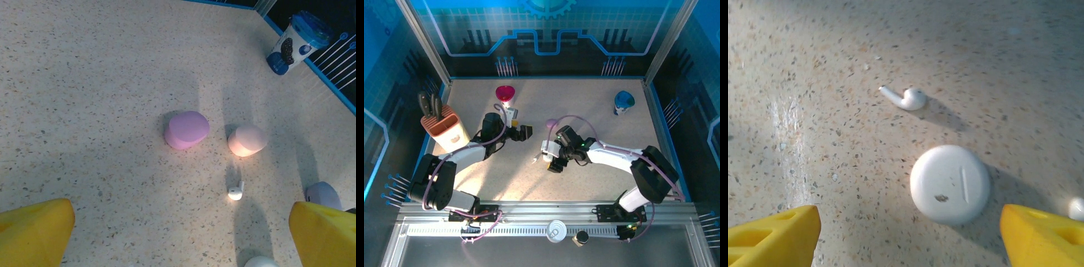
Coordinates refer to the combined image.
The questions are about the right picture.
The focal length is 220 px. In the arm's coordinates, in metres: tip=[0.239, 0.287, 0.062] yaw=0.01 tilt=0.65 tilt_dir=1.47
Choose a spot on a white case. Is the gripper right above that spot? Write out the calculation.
White case: at (950, 184)
Spot straight below the gripper: (902, 202)
Offset right in the image ≈ 0.026 m
Offset up in the image ≈ 0.013 m
Image right, in the arm's axes = (cos(yaw), sin(yaw)) = (cos(0.01), sin(0.01)) = (1.000, 0.010)
Image up, in the arm's axes = (-sin(yaw), cos(yaw)) = (-0.010, 1.000)
Move = offset right * image right + offset up * image up = 0.026 * (1.000, 0.010) + 0.013 * (-0.010, 1.000) = (0.026, 0.013) m
Goal = tip + move = (0.239, 0.287) + (0.026, 0.013) = (0.265, 0.300) m
Length of the move = sqrt(0.026^2 + 0.013^2) = 0.029 m
Lined up (within 0.02 m)? 0.029 >= 0.02, so no
